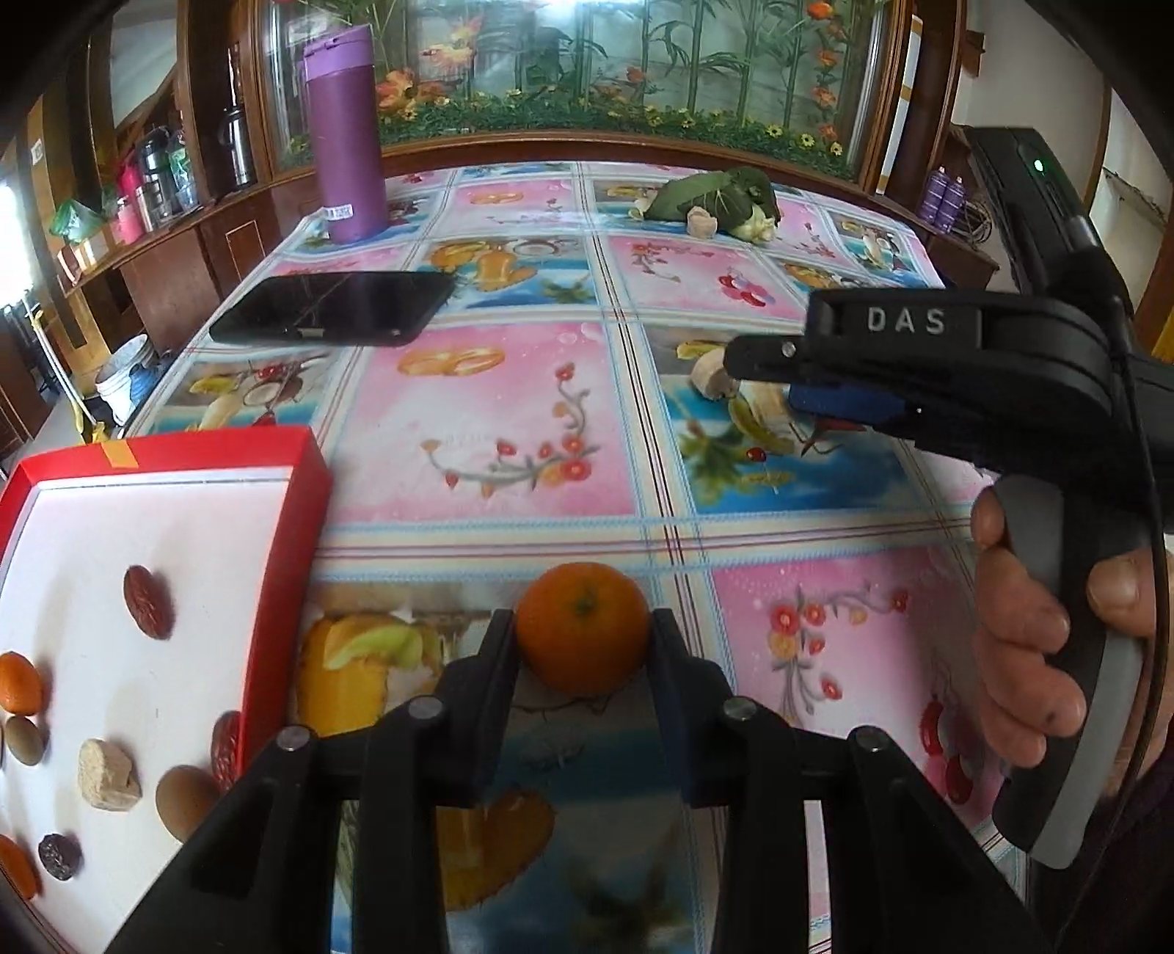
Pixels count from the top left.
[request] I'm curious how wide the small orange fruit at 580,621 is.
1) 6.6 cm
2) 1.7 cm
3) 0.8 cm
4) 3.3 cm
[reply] 4
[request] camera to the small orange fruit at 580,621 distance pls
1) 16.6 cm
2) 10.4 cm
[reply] 2
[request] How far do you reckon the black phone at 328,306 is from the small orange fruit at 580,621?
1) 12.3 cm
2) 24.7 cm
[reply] 2
